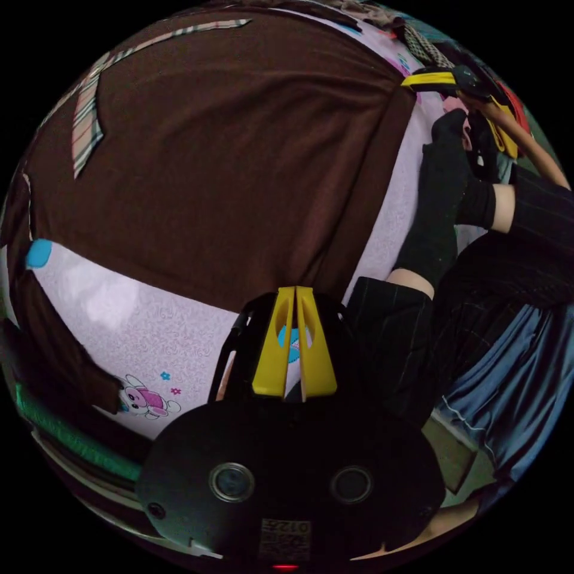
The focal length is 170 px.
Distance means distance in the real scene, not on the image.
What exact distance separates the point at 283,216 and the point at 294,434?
6.43 inches

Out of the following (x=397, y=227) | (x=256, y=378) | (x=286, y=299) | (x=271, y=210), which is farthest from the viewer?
(x=397, y=227)

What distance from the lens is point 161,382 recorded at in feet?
0.591

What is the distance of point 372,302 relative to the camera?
0.192 metres

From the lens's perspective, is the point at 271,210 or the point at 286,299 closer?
the point at 286,299

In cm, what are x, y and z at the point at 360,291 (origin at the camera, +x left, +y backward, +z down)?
(-9.2, -20.4, -0.1)

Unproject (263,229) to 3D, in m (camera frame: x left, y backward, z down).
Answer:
(0.024, -0.153, -0.059)

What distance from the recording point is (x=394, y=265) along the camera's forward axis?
224 mm

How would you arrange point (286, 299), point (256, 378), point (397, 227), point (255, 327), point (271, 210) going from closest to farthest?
point (256, 378) < point (255, 327) < point (286, 299) < point (271, 210) < point (397, 227)

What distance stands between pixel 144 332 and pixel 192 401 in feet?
0.453

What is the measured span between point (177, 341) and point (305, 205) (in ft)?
0.676

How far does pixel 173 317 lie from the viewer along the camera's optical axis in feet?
0.511

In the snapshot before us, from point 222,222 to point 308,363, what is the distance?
5.41 inches

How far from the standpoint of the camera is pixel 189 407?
210mm

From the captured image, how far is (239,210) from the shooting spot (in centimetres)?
14.0

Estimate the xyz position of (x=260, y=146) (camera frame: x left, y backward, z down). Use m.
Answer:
(0.028, -0.124, -0.140)

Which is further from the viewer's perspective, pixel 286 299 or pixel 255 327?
pixel 286 299

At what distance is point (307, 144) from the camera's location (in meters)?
0.134

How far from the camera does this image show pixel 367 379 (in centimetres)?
6.5

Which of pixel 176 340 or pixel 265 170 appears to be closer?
pixel 265 170

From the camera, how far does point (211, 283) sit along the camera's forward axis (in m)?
0.156

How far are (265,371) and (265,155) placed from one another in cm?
17.5

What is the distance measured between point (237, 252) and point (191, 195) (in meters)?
0.071
